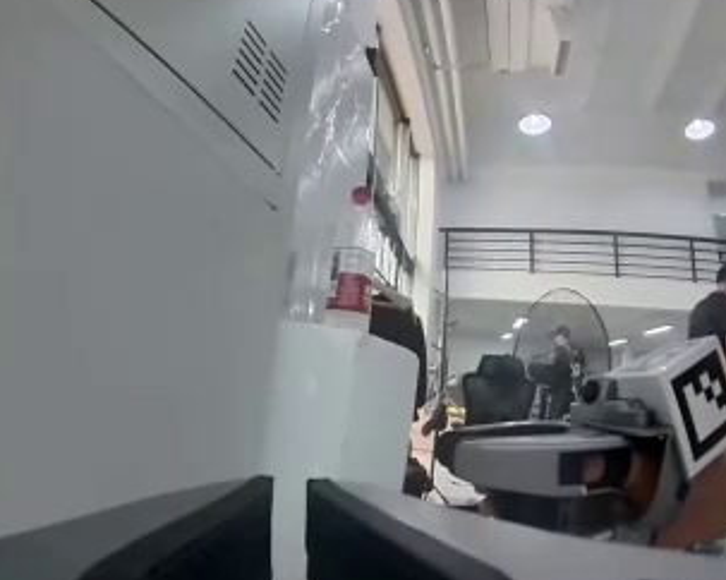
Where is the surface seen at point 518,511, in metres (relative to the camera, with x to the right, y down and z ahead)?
(0.117, 0.154, 0.231)

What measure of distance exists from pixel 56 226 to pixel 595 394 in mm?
332

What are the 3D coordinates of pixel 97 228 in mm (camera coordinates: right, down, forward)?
(-118, -30, 135)

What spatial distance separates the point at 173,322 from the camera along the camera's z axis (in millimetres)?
184

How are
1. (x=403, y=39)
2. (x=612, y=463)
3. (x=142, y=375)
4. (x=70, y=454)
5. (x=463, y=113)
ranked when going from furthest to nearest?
1. (x=463, y=113)
2. (x=403, y=39)
3. (x=612, y=463)
4. (x=142, y=375)
5. (x=70, y=454)

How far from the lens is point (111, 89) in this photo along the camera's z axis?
135 millimetres

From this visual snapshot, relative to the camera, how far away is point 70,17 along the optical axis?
107 millimetres

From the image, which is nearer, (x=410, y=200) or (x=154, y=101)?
(x=154, y=101)

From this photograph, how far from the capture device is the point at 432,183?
593.8 cm

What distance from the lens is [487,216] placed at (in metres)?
6.252

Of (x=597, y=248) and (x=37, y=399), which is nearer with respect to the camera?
(x=37, y=399)

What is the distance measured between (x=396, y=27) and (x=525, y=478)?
469.9cm

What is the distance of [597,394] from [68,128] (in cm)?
34.6

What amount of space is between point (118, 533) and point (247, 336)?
0.202m

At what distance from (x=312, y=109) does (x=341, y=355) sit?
0.436m

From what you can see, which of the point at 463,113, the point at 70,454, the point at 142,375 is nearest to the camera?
the point at 70,454

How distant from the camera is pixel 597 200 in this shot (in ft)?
18.746

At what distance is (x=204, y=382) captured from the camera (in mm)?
211

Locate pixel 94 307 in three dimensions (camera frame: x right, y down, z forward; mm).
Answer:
(-120, 7, 134)

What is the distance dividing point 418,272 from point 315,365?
543.2cm

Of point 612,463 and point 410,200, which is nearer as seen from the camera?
point 612,463

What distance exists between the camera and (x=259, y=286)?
271mm

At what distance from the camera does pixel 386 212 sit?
150.31 inches
